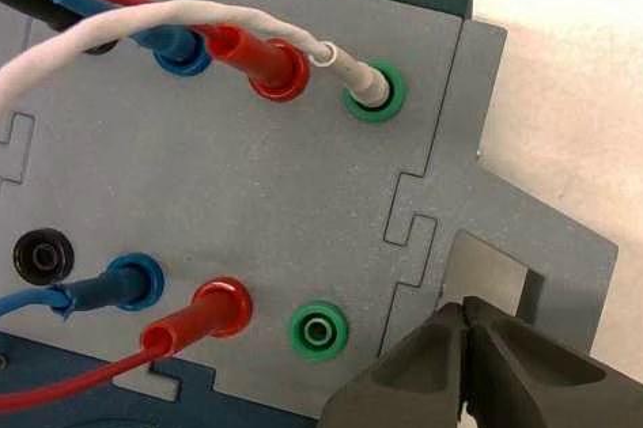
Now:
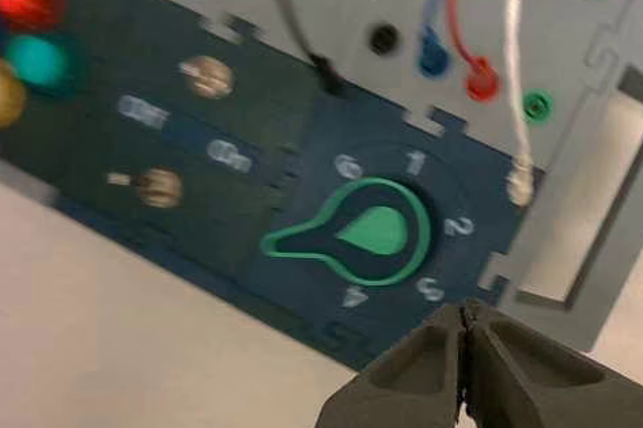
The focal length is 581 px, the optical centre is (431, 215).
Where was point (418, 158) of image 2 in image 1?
out of view
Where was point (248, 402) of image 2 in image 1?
out of view
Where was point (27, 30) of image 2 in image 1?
out of view
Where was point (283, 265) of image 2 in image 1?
out of view
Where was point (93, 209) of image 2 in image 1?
out of view
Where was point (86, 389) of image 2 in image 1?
out of view
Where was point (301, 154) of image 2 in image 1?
out of view
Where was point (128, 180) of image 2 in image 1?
out of view
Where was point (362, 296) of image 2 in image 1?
out of view
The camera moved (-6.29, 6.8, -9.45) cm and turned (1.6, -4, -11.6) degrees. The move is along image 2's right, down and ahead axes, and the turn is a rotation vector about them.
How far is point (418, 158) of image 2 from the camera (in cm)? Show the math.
In image 1: out of view, so can't triangulate
Estimated depth ≈ 23.7 cm
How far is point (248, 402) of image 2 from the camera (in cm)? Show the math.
In image 1: out of view, so can't triangulate
Estimated depth ≈ 33.1 cm
